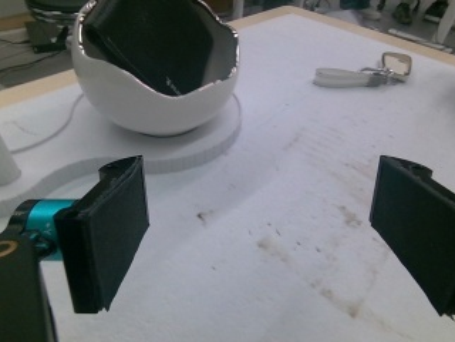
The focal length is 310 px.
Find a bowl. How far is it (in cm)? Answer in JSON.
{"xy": [157, 91], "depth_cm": 21.4}
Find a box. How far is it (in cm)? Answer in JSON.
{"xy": [144, 36], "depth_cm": 21.7}
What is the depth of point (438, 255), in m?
0.08
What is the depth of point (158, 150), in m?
0.26
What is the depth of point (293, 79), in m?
0.41
